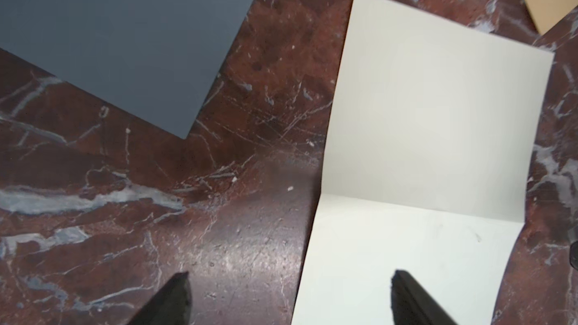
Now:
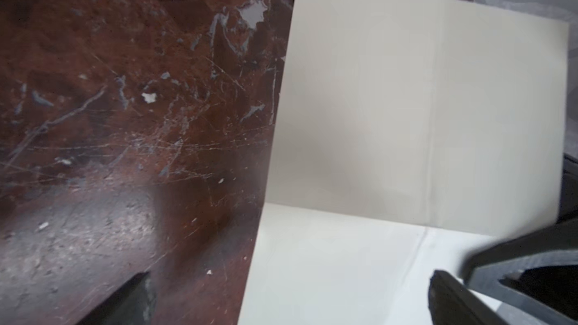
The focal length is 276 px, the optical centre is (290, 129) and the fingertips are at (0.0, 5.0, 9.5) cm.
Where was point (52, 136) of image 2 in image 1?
[307, 122]
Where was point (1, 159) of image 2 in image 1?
[279, 132]
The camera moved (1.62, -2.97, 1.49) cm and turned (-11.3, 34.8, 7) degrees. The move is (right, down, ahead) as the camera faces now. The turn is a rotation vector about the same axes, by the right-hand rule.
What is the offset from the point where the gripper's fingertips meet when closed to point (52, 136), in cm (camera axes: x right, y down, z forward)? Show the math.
Same point in image 1: (307, 122)
Lens distortion: small
With the camera's turn undone = (307, 122) rotated by (11.3, -34.8, -7) degrees = (115, 68)
Disparity in y = 68 − 136 = -68 px
Pixels from centre = 68 − 129 = -61 px
Depth = (focal length × move down − pixels from centre × move ahead) / disparity = (276 × (-2.97) − (-61) × 1.49) / (-68) = (-819.72 − (-90.89)) / (-68) = -728.83 / (-68) = 10.7 cm
Right of the camera = (x − centre x) × depth / focal length = (52 − 290) × 10.7 / 276 = -9.2 cm
Down from the camera = (y − centre y) × depth / focal length = (136 − 129) × 10.7 / 276 = 0.3 cm
From the fingertips = (right, down, depth) − fingertips = (-9.2, 0.3, 10.7) − (0.0, 5.0, 9.5) = (-9.2, -4.7, 1.2) cm
Between the fingers? no
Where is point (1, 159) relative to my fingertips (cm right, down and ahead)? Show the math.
Same point in image 1: (279, 132)
Lens distortion: small
With the camera's turn undone = (279, 132) rotated by (11.3, -34.8, -7) degrees = (75, 83)
Disparity in y = 83 − 159 = -76 px
Pixels from centre = 83 − 129 = -46 px
Depth = (focal length × move down − pixels from centre × move ahead) / disparity = (276 × (-2.97) − (-46) × 1.49) / (-76) = (-819.72 − (-68.54)) / (-76) = -751.18 / (-76) = 9.9 cm
Right of the camera = (x − centre x) × depth / focal length = (1 − 290) × 9.9 / 276 = -10.4 cm
Down from the camera = (y − centre y) × depth / focal length = (159 − 129) × 9.9 / 276 = 1.1 cm
From the fingertips = (right, down, depth) − fingertips = (-10.4, 1.1, 9.9) − (0.0, 5.0, 9.5) = (-10.4, -3.9, 0.4) cm
Between the fingers? no
